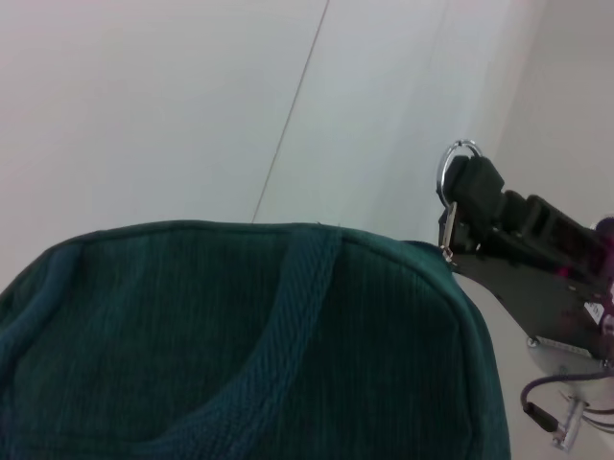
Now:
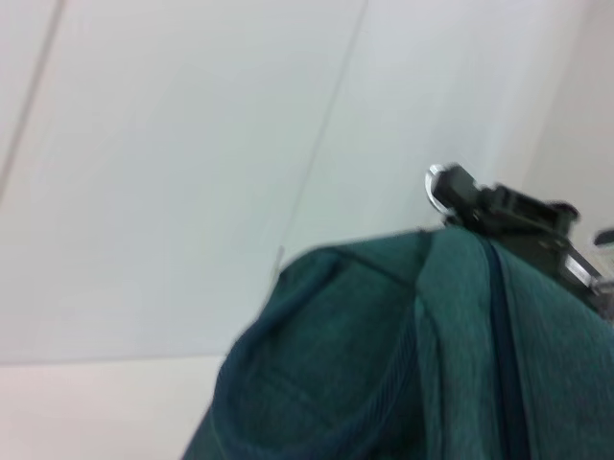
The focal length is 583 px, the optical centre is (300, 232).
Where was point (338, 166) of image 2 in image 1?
[286, 194]
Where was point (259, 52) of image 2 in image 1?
[197, 71]
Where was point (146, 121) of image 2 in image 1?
[62, 145]
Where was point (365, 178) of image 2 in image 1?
[315, 207]
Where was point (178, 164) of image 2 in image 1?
[103, 193]
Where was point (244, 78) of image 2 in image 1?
[179, 98]
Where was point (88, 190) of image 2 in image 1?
out of view
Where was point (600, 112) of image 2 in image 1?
[546, 140]
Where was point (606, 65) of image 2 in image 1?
[552, 93]
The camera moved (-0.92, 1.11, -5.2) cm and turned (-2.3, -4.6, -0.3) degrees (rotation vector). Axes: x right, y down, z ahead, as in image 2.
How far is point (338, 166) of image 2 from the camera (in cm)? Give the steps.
Match in image 1: (286, 194)
Lens distortion: small
Corrected for the turn = (286, 194) rotated by (2.3, 4.6, 0.3) degrees = (333, 170)
Disparity in x = 333 - 338 = -5 px, too small to triangulate
Estimated depth: about 75.6 cm
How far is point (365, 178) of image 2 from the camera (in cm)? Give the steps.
Match in image 1: (315, 207)
Lens distortion: small
Corrected for the turn = (315, 207) rotated by (2.3, 4.6, 0.3) degrees = (362, 183)
Disparity in y = 183 - 178 = 5 px, too small to triangulate
Estimated depth: about 82.3 cm
